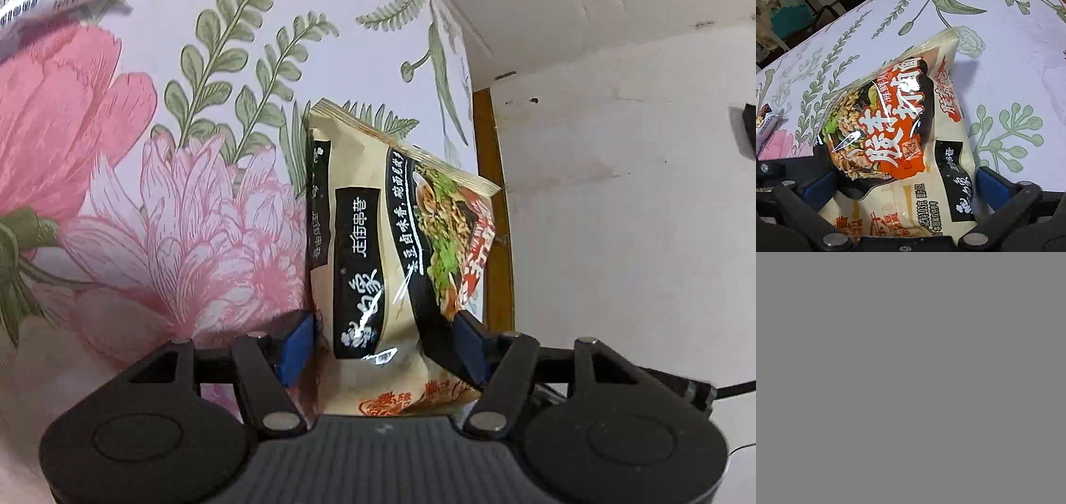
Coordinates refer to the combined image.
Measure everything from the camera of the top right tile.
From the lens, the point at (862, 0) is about 144.1 cm away.
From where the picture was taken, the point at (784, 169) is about 12.4 cm away.
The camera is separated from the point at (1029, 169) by 13.3 cm.
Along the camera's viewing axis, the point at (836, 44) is 35.6 cm out.
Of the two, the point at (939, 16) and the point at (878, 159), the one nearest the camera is the point at (878, 159).
